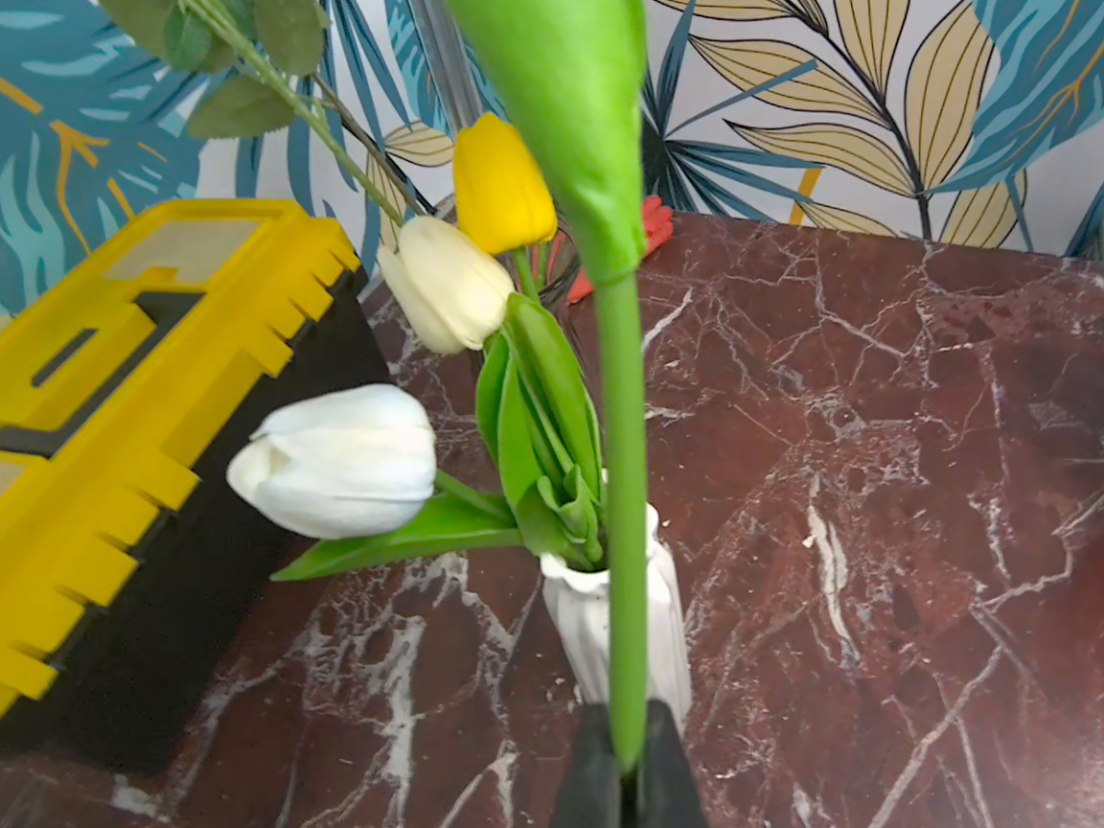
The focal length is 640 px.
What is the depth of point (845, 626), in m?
0.409
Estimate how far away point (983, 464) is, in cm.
47.4
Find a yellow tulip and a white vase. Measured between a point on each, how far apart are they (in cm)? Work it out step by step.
Yellow tulip: pixel (503, 198), depth ≈ 21.4 cm
White vase: pixel (573, 589), depth ≈ 25.6 cm
Difference across the image ≈ 13.7 cm
Depth difference = 25.6 - 21.4 = 4.2 cm
Straight-line distance = sqrt(difference across the image^2 + depth difference^2) = sqrt(13.7^2 + 4.2^2) = 14.3 cm
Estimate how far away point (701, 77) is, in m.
0.703
